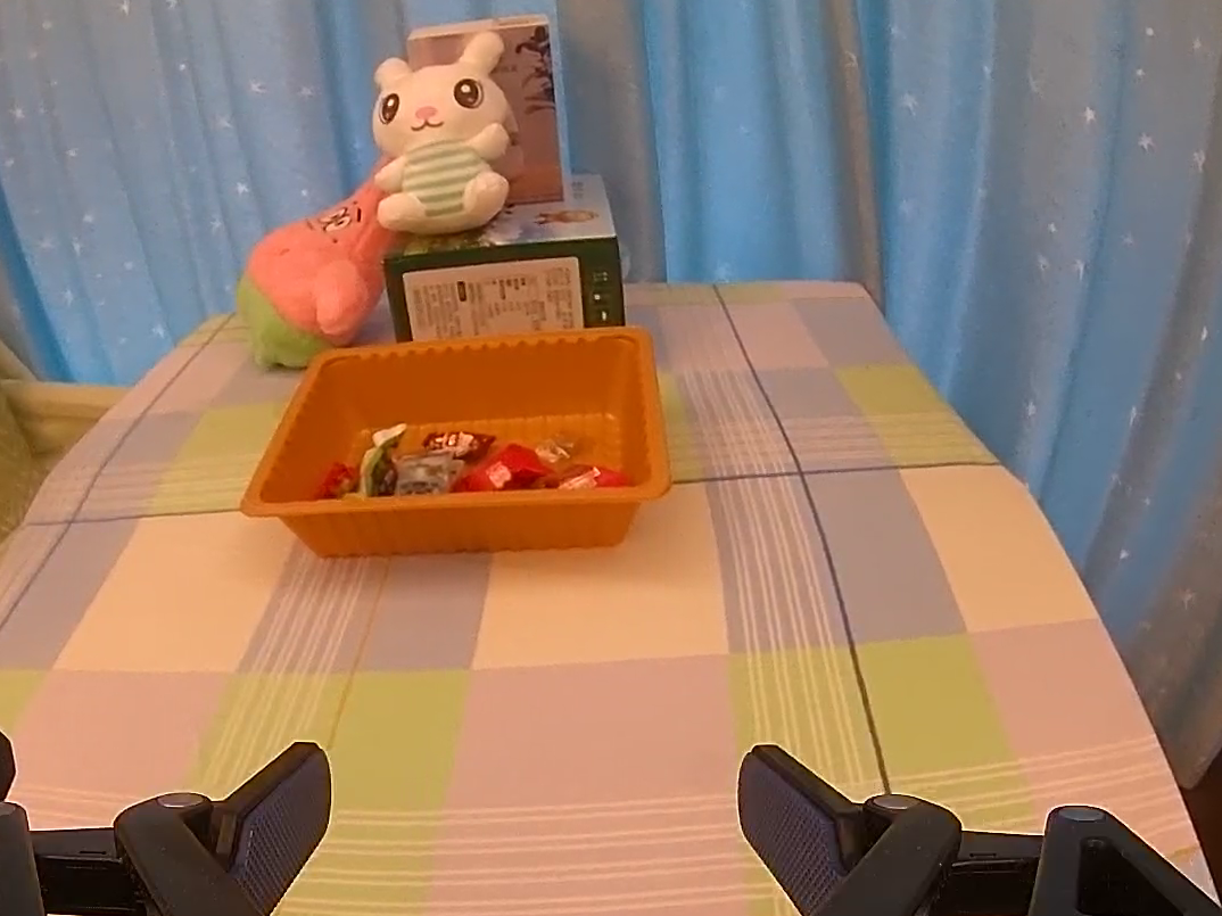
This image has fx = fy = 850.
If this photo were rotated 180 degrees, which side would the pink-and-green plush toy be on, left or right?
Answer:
Right
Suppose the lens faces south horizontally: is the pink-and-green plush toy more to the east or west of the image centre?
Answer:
East
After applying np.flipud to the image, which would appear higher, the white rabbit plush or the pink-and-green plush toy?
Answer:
The pink-and-green plush toy
